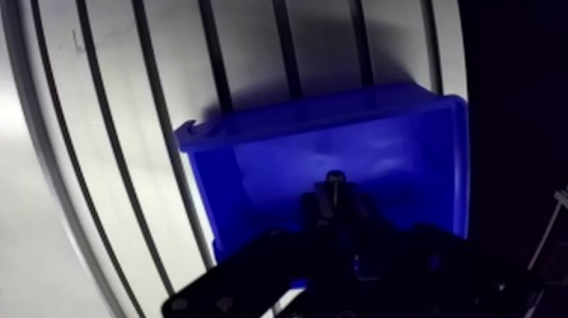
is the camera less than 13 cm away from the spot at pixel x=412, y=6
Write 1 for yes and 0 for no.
0

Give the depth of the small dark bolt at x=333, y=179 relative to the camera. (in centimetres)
I'd estimate 17.4 cm.

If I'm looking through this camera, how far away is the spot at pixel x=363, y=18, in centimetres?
Maybe 22.3 cm.

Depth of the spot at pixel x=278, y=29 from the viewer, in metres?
Roughly 0.232 m.

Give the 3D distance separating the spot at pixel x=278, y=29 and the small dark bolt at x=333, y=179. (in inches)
Approximately 4.6 in.

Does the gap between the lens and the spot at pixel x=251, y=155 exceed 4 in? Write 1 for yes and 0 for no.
1

